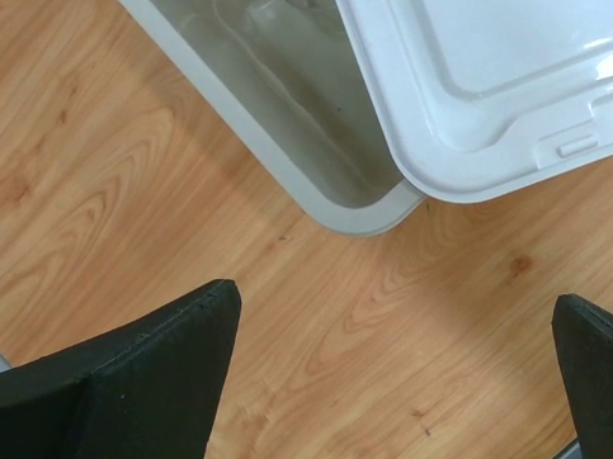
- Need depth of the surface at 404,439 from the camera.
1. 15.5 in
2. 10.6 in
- 1.
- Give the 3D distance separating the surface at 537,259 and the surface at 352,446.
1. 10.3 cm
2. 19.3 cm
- 2.
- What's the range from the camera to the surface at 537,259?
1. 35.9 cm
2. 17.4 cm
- 1.
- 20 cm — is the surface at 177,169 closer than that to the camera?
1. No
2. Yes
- 1.
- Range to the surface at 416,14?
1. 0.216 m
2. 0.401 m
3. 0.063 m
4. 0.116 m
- 1.
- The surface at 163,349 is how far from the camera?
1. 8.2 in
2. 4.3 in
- 2.
